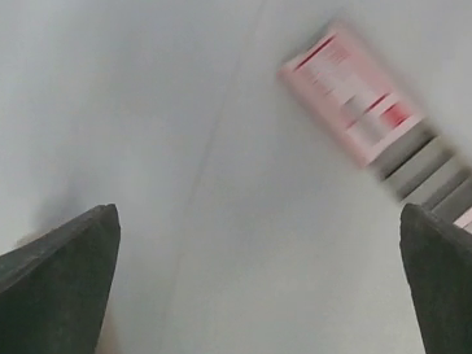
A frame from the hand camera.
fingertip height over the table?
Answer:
Approximately 11.6cm.
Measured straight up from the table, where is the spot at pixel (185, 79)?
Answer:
Approximately 0.0cm.
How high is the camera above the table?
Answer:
Approximately 26.6cm.
